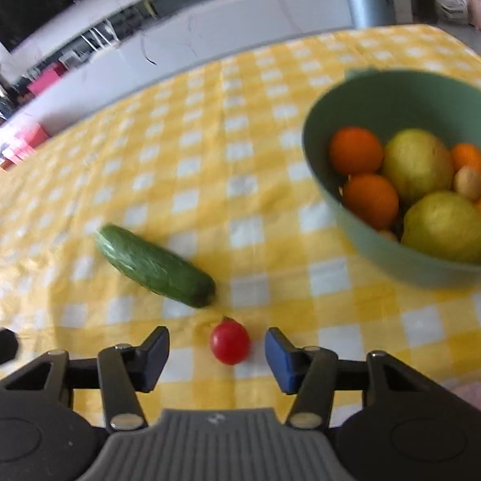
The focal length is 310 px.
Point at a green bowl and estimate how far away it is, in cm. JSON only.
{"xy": [390, 102], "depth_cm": 20.6}
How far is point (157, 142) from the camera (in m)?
0.39
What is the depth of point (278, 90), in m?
0.36
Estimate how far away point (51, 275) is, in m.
0.33
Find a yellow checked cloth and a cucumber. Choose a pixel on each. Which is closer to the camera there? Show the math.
Yellow checked cloth: pixel (195, 162), depth ≈ 33.5 cm
Cucumber: pixel (164, 272), depth ≈ 23.2 cm
Compare the depths: 23.2 < 33.5
Closer: cucumber
